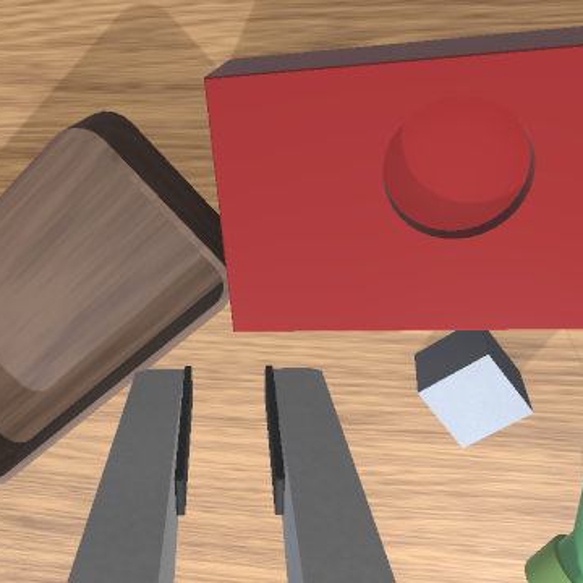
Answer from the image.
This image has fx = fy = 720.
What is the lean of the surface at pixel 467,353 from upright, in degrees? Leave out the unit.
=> 0
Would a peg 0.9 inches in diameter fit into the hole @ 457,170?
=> Yes
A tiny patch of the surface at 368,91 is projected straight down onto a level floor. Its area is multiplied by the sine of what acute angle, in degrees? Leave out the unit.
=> 90
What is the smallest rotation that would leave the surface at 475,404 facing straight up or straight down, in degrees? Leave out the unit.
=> 0
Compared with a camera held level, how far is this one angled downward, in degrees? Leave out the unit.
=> 65
